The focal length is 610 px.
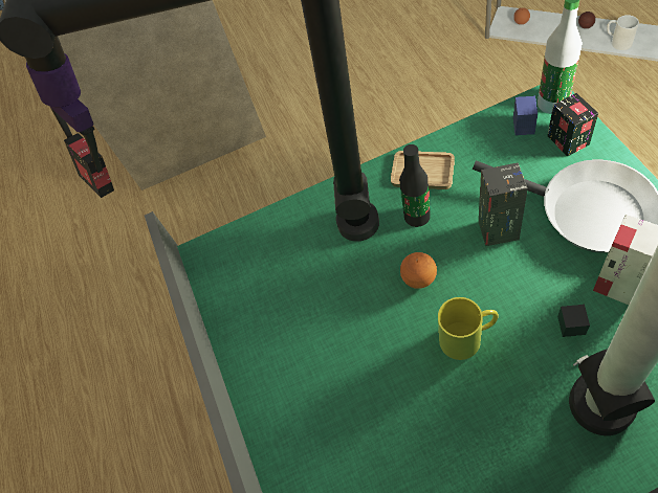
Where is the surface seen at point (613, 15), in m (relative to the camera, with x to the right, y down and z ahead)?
(1.186, -0.965, 2.484)

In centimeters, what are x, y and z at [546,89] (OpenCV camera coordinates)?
(51.6, -37.3, 142.3)

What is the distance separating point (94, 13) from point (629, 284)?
102.0 cm

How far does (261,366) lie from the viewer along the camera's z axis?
126.3 centimetres

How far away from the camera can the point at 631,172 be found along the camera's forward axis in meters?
1.302

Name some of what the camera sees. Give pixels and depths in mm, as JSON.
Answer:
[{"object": "bottle", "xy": [414, 188], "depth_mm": 1255}, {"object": "box", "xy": [628, 259], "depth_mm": 1072}, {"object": "mug", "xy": [462, 323], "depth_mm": 1227}]

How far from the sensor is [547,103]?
1.452m

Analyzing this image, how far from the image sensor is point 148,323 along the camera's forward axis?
210.0 cm

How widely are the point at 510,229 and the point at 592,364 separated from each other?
1.202 feet

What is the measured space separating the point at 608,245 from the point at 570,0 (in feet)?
1.693

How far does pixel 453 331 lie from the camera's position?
1.222 metres

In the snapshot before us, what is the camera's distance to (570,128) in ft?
4.370

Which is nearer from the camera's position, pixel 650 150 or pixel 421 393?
pixel 421 393

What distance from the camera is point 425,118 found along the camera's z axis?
236.4cm

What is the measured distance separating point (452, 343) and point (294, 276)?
1.309 feet

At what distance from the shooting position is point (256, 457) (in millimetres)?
1166

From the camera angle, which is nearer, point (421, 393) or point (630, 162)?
point (421, 393)

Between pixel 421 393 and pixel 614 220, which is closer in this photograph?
pixel 421 393
